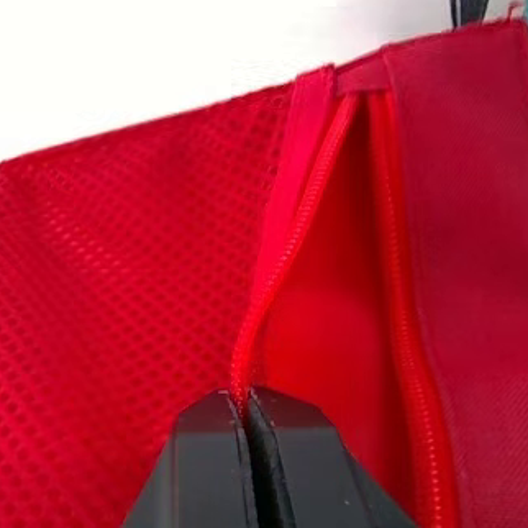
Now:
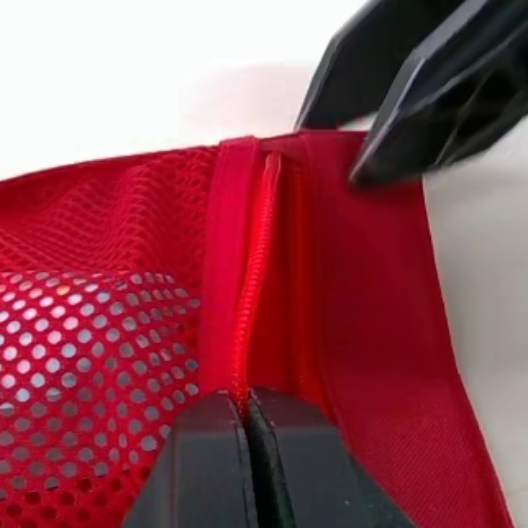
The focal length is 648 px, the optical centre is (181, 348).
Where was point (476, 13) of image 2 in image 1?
out of view
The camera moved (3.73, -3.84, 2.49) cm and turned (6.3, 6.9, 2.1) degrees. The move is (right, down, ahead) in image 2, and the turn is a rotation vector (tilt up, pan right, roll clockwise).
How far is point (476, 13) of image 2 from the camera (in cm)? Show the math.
Same point in image 1: out of view, so can't triangulate
Estimated depth ≈ 12.4 cm
